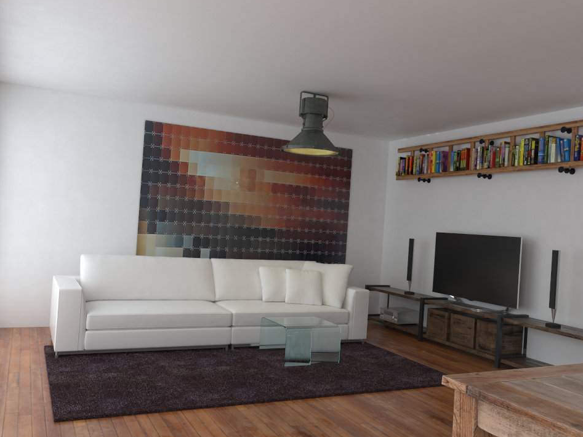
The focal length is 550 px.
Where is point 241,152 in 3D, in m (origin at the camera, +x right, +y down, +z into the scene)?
(-0.62, -0.81, 6.70)

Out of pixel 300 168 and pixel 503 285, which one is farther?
pixel 300 168

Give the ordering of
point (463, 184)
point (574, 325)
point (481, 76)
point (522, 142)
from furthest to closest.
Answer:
point (463, 184) → point (522, 142) → point (574, 325) → point (481, 76)

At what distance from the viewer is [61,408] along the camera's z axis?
3386 millimetres

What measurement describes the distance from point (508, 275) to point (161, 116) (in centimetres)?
413

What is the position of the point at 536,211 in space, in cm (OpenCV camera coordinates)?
(242, -7, 539)

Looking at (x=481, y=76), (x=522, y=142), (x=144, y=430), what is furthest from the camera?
(x=522, y=142)

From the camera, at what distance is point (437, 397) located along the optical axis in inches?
164

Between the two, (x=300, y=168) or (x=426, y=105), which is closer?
(x=426, y=105)

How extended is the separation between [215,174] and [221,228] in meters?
0.66

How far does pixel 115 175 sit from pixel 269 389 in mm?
3219

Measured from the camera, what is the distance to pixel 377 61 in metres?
4.09

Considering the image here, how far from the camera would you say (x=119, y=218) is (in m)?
6.10

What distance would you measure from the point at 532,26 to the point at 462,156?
300cm

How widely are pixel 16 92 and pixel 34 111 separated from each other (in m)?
0.25

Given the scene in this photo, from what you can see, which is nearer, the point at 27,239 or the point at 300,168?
the point at 27,239

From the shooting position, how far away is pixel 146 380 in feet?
13.3

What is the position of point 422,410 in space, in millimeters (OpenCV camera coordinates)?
(918, 1353, 3830)

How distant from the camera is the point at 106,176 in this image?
19.8ft

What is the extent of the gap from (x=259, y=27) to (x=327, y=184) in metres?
3.85

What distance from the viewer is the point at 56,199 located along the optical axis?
19.1 ft

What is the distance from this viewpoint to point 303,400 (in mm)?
3897

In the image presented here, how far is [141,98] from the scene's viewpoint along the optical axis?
5909mm
